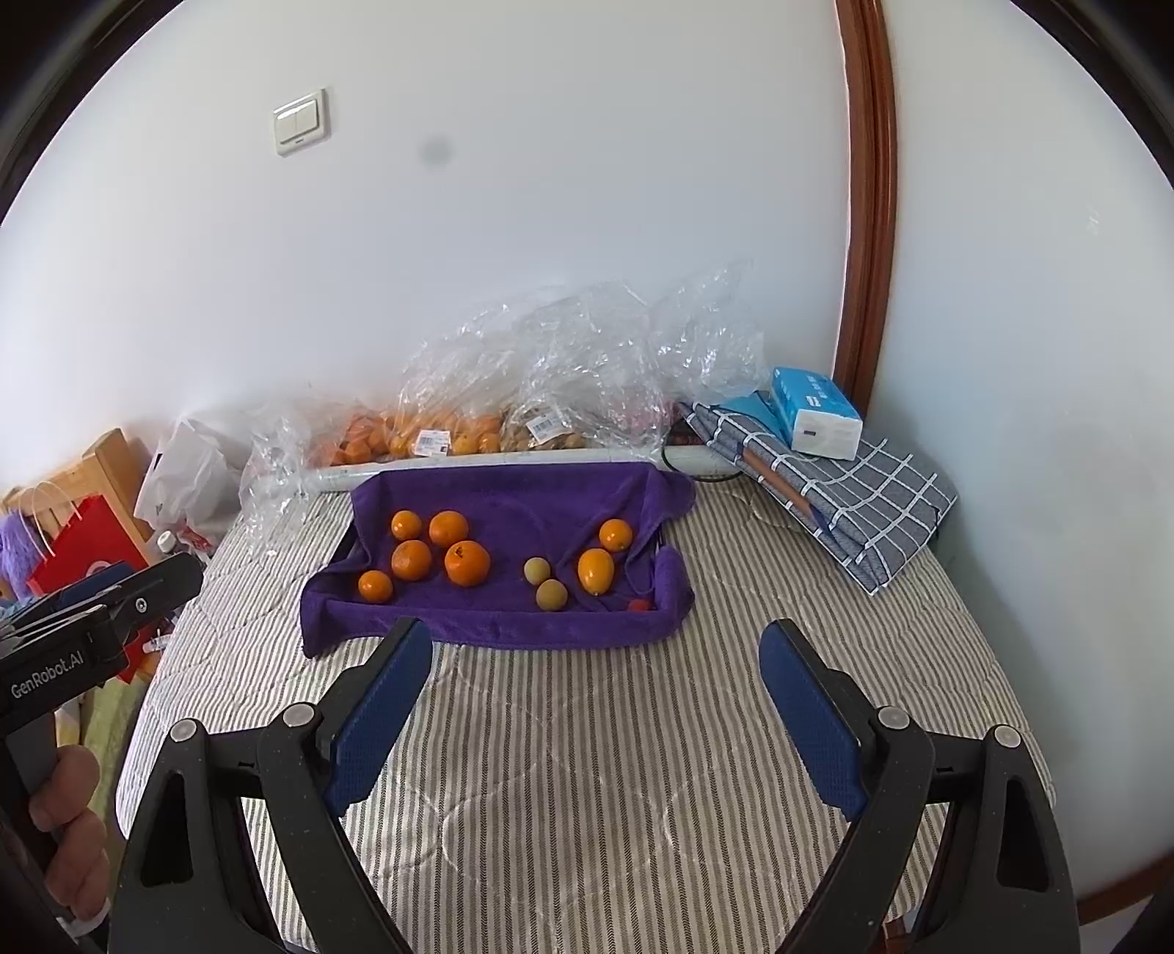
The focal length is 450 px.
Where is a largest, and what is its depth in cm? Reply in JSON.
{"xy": [467, 563], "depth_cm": 39.2}
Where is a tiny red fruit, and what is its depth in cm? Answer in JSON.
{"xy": [640, 606], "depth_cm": 35.9}
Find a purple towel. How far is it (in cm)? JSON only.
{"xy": [514, 492], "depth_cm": 50.6}
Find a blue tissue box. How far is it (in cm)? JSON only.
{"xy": [815, 423], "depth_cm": 47.2}
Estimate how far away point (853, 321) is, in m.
0.582
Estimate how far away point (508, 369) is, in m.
0.587
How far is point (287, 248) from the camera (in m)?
0.475
